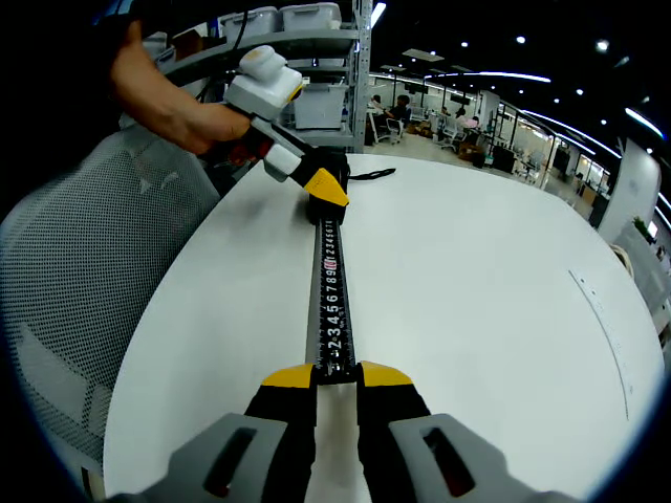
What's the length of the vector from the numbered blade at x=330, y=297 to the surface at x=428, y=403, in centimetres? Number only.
10.3

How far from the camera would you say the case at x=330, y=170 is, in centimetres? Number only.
23.2

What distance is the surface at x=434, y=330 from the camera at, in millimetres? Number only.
159

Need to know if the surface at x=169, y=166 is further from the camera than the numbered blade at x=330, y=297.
Yes.

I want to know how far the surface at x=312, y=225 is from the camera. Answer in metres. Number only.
0.265

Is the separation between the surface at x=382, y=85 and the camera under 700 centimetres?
Yes.

